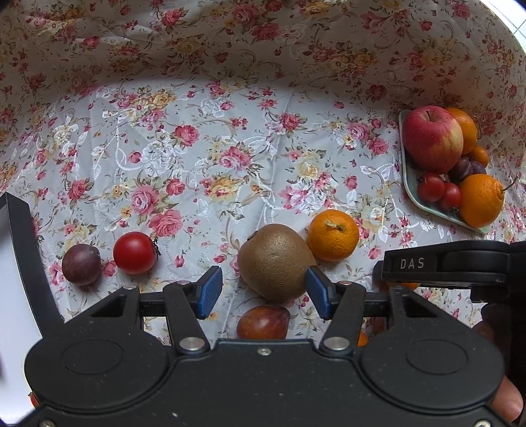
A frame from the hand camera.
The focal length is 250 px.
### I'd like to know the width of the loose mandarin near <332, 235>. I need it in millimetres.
Approximately 42 millimetres.

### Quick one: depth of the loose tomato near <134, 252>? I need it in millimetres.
Approximately 161 millimetres.

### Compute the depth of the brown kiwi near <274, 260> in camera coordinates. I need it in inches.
Approximately 5.7 inches.

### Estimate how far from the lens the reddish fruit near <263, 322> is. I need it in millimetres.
Approximately 161 millimetres.

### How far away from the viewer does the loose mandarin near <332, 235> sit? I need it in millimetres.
Approximately 179 millimetres.

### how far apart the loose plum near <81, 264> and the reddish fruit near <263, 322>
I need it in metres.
Approximately 0.147 metres.

